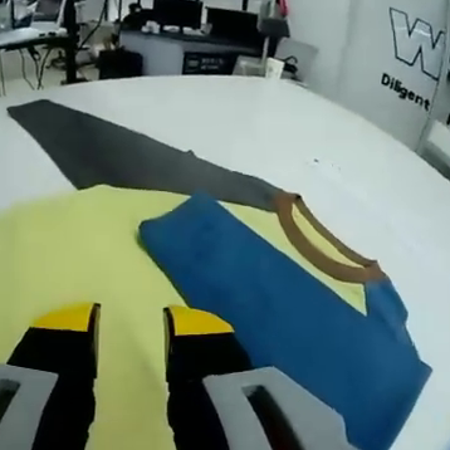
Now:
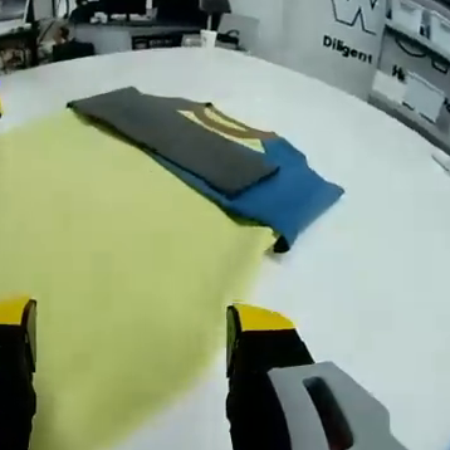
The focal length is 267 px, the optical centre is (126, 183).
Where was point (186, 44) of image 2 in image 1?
[242, 69]
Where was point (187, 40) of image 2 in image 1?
[242, 63]
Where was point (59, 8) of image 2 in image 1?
[110, 12]
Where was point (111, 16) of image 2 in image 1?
[163, 27]
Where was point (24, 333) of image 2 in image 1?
on the gripper
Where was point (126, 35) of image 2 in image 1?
[178, 49]
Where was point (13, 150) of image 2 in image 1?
out of view
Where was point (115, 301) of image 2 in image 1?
out of view
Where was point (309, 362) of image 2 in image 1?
on the gripper
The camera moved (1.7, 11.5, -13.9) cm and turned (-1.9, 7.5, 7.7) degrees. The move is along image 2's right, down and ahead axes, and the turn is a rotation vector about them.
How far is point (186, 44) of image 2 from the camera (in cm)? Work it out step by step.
Match in image 1: (242, 69)
Lens distortion: too large to triangulate
Depth by eye ≈ 213.7 cm
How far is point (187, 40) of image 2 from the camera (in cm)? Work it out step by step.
Match in image 1: (242, 63)
Lens distortion: too large to triangulate
Depth by eye ≈ 211.3 cm
